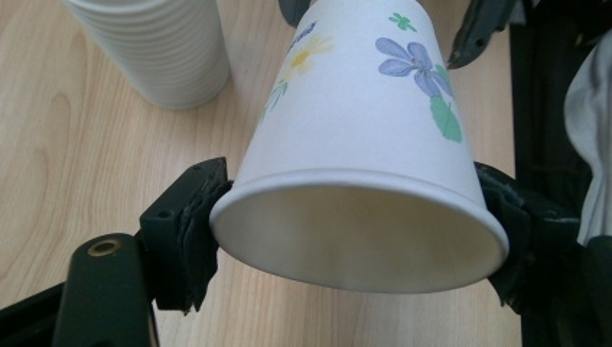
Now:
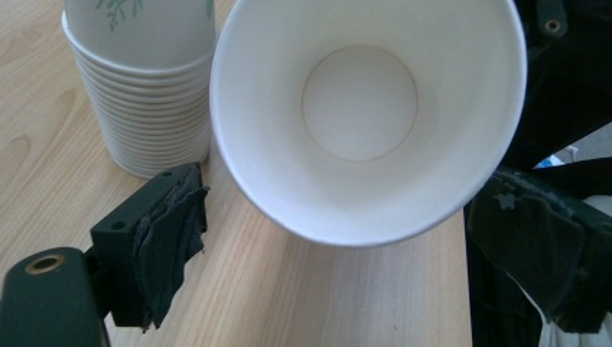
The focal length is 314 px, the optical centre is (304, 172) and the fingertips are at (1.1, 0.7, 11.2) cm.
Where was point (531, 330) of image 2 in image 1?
[580, 183]
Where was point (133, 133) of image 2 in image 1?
[152, 72]
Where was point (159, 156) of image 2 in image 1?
[184, 88]
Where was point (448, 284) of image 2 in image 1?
[492, 152]
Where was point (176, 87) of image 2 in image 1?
[177, 13]
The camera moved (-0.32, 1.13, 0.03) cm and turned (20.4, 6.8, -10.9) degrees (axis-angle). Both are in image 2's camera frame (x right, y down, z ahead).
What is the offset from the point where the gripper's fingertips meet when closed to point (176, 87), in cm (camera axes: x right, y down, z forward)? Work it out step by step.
Same point in image 1: (177, 13)
Lens distortion: small
Corrected for the turn = (177, 13) rotated by (-20.4, -6.8, 10.9) degrees = (170, 110)
Parallax in y = 110 − 87 = 23 px
Pixels from centre = 110 − 172 = -62 px
Depth = (focal length × move down − pixels from centre × move ahead) / parallax = (314 × 1.13 − (-62) × 0.03) / 23 = (354.82 − (-1.86)) / 23 = 356.68 / 23 = 15.5 cm
Right of the camera = (x − centre x) × depth / focal length = (176 − 304) × 15.5 / 314 = -6.3 cm
Down from the camera = (y − centre y) × depth / focal length = (87 − 172) × 15.5 / 314 = -4.2 cm
Offset = (right, down, depth) − fingertips = (-6.3, -4.2, 15.5) − (1.1, 0.7, 11.2) = (-7.4, -4.9, 4.3) cm
Between the fingers? no
